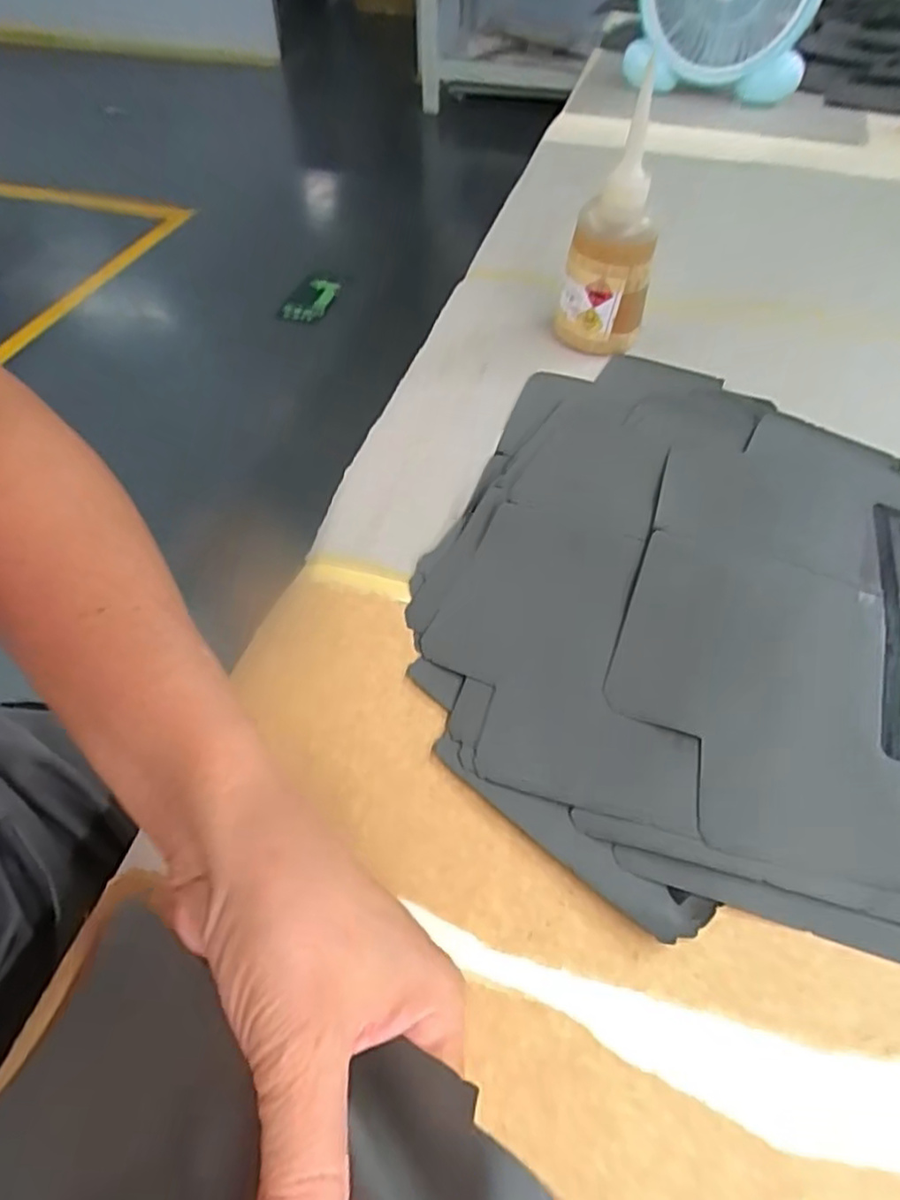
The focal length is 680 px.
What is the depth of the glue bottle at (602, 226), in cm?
47.1
